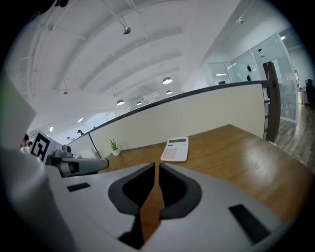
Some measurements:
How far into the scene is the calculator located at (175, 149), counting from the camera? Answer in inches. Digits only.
13.3
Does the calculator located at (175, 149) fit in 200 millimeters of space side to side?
yep
